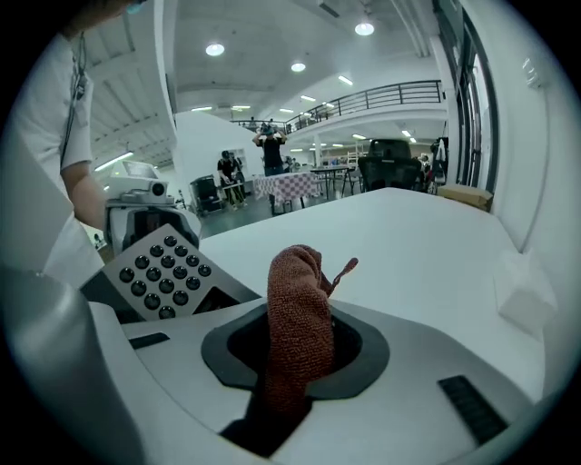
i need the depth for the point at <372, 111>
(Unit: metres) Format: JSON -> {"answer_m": 3.03}
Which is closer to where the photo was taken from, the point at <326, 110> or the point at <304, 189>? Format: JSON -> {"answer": "point at <304, 189>"}
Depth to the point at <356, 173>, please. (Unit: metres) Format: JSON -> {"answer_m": 2.85}
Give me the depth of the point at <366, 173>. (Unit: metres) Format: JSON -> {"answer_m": 1.04}
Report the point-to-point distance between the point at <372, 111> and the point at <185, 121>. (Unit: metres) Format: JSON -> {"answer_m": 5.25}
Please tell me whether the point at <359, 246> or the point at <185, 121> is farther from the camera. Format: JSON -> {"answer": "point at <185, 121>"}
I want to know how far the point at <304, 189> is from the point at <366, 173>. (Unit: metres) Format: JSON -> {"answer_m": 1.09}
